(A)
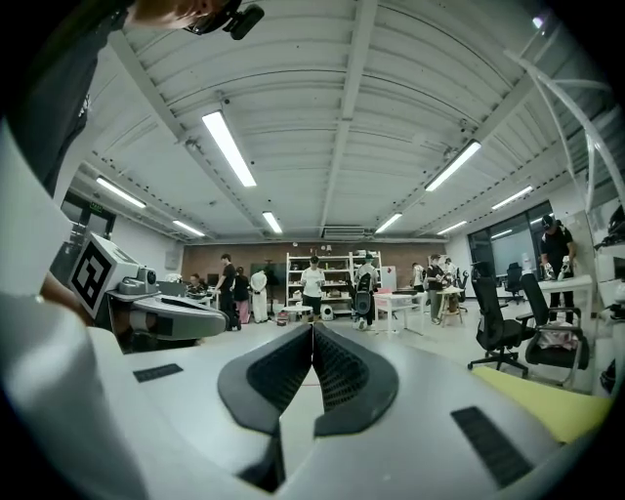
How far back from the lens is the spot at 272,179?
2.50 m

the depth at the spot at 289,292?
4.34 m

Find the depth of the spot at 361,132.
1.61 m

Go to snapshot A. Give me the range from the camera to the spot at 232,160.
1.48 m

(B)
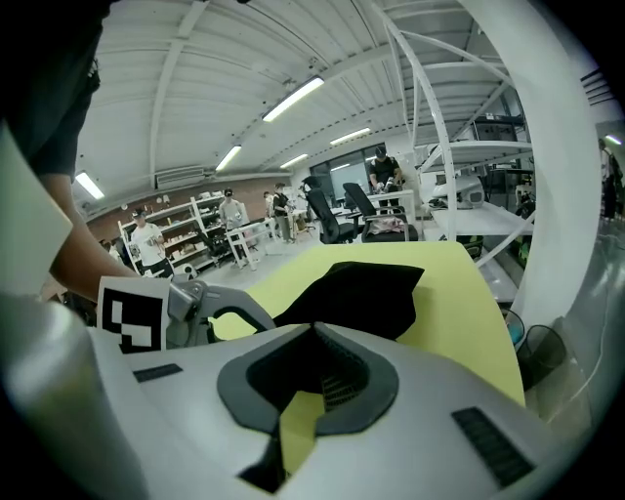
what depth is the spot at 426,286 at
0.28 m

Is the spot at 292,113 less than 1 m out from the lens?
no

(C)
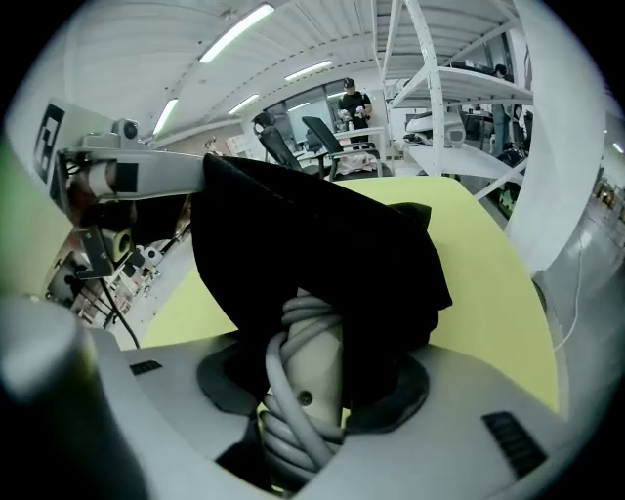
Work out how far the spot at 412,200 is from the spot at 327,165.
1.49 m

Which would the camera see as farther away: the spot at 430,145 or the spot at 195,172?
the spot at 430,145

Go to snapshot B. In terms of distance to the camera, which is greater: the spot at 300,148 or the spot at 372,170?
the spot at 300,148

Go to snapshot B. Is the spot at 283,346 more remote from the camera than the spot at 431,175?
no

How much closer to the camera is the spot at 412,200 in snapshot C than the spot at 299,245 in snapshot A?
4.49 m

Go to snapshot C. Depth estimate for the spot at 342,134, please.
1.69 m

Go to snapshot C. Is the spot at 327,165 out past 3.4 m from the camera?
no

